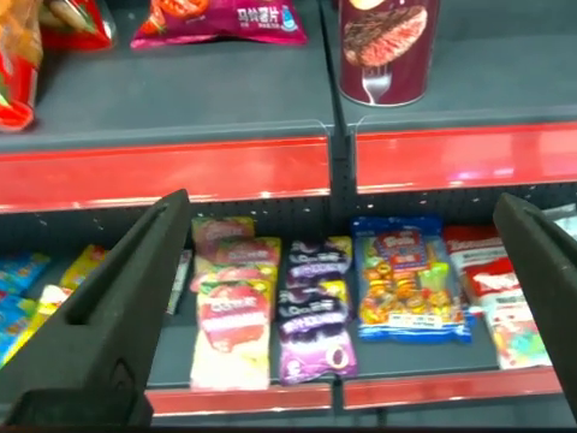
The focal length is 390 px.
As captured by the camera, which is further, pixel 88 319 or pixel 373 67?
pixel 373 67

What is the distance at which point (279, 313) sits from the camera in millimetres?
620

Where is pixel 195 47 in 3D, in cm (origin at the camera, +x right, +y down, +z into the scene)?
(-8.9, -16.3, 38.9)

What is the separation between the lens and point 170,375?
57.9 cm

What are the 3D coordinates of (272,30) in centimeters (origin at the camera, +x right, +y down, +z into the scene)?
(-1.4, -17.3, 36.9)

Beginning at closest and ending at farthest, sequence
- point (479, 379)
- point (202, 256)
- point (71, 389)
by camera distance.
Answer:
point (71, 389) < point (479, 379) < point (202, 256)

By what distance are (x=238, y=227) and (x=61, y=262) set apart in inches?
13.21

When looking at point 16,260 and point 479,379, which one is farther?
point 16,260

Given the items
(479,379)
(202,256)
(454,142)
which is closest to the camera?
(454,142)

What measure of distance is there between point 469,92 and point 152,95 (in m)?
0.240

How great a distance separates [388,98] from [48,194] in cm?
24.4

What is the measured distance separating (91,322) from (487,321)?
24.29 inches

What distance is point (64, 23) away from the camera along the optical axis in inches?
15.53

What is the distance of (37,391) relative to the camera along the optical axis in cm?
6.5

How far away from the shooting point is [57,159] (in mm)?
275

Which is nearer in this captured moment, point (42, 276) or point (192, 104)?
point (192, 104)

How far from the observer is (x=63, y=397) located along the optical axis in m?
0.064

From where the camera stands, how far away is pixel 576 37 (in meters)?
0.332

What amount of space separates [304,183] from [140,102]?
0.482 ft

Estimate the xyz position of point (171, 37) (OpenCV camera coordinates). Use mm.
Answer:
(-112, -173, 391)

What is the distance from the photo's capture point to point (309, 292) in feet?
2.085

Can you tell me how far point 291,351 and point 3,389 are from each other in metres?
0.534

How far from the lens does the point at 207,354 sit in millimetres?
582
